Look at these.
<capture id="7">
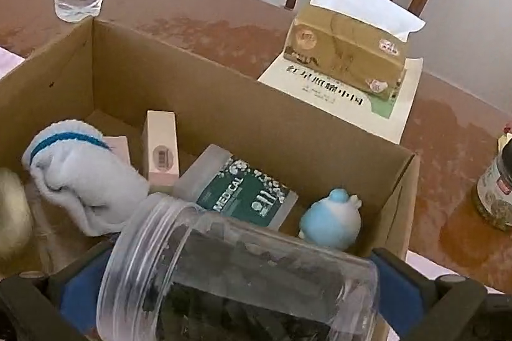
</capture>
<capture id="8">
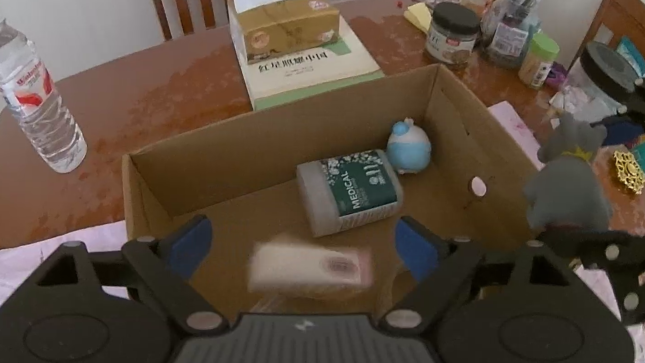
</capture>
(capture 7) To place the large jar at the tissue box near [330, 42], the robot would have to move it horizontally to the right in the image.
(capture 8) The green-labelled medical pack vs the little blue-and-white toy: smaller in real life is the little blue-and-white toy.
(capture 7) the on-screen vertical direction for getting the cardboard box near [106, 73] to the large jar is down
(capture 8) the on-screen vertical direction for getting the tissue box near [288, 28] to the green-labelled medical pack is down
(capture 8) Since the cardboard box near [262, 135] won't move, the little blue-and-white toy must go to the left in the image to meet it.
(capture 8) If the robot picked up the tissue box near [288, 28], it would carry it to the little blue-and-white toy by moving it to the right in the frame.
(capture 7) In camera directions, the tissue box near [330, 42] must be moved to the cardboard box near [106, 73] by 21.8 cm left, 4.7 cm down and 9.0 cm back.
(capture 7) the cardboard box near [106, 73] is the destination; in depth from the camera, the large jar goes farther
